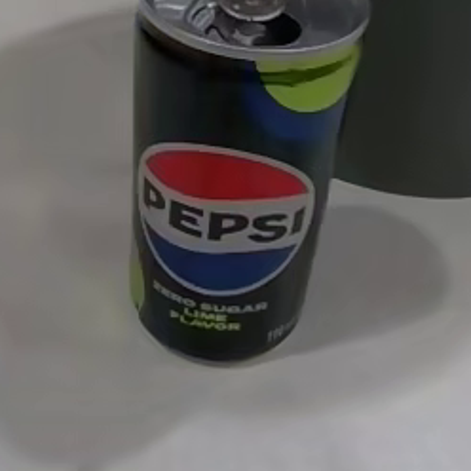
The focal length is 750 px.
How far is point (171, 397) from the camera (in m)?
0.20
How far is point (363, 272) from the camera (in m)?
0.24
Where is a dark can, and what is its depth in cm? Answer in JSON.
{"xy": [240, 84], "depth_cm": 15.1}
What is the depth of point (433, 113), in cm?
25.0
